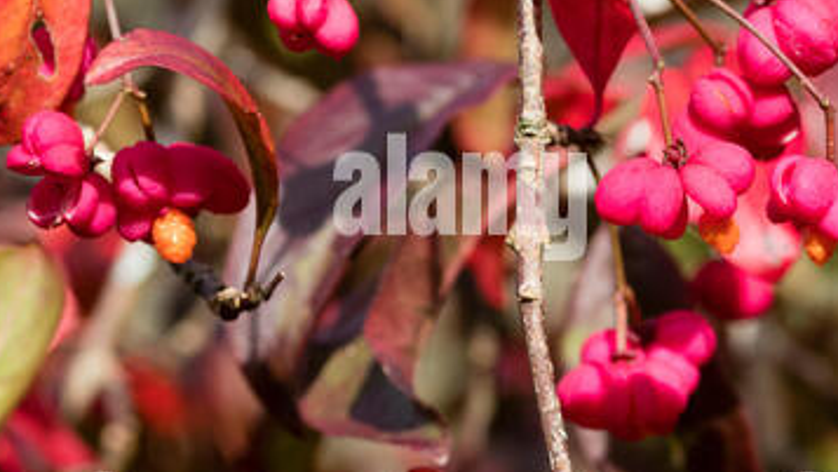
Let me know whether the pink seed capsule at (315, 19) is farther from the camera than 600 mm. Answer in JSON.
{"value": false}
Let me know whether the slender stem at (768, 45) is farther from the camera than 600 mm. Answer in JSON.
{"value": false}
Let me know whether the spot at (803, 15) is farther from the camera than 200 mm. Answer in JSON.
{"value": true}
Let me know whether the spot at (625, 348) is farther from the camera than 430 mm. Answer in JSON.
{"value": false}
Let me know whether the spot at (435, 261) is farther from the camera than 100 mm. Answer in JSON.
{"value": true}
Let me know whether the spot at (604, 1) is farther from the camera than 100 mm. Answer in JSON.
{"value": true}
